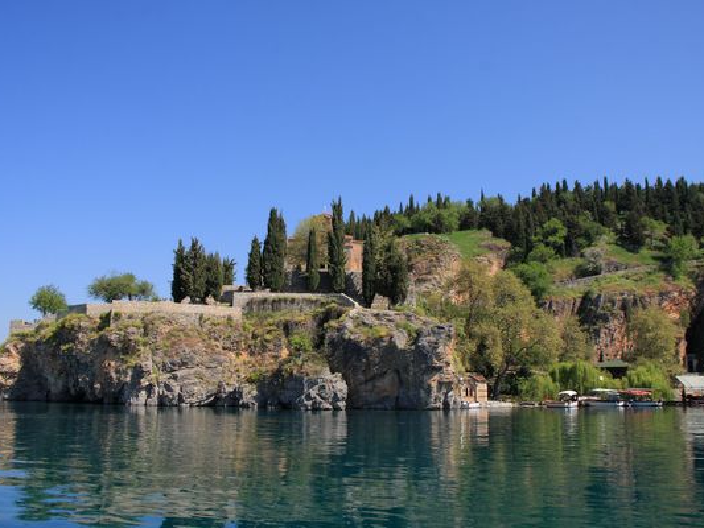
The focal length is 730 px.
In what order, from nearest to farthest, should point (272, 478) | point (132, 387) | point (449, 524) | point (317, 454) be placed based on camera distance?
point (449, 524), point (272, 478), point (317, 454), point (132, 387)

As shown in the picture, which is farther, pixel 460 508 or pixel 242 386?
pixel 242 386

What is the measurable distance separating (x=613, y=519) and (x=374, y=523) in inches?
253

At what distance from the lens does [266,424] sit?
162ft

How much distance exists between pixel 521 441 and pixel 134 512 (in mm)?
24575

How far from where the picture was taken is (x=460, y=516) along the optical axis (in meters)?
20.1

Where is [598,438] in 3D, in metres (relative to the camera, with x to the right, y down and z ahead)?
(13.80, 9.79, 41.29)

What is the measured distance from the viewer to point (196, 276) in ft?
252

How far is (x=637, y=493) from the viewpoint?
2358cm

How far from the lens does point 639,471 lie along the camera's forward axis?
28.1 m

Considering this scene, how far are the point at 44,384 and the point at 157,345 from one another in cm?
1665

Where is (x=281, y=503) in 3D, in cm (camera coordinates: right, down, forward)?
(-207, 710, 2166)

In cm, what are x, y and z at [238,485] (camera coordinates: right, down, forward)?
(-379, 738, 2436)

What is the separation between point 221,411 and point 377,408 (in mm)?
15358

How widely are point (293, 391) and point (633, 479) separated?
4433 centimetres

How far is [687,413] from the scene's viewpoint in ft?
216

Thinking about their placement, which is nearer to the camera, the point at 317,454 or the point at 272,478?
the point at 272,478

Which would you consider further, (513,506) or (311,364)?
(311,364)

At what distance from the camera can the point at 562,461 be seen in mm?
31268

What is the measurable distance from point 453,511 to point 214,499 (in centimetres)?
704

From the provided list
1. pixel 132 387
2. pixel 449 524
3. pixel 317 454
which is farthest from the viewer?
pixel 132 387

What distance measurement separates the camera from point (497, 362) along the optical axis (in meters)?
79.9

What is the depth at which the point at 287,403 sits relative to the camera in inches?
2675
